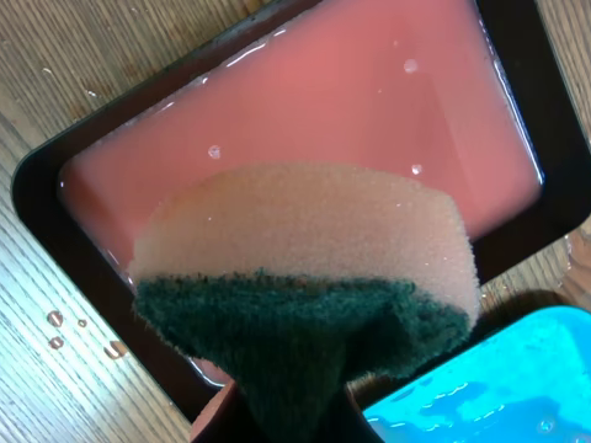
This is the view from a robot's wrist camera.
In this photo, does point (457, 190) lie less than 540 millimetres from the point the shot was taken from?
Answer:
Yes.
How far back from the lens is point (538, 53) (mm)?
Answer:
About 211 millimetres.
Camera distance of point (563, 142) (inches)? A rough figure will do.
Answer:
About 9 inches.
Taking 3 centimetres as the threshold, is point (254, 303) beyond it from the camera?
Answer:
Yes.
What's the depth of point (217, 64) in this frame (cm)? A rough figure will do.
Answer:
About 21 centimetres.
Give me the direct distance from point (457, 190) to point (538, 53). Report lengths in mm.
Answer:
About 84 millimetres.
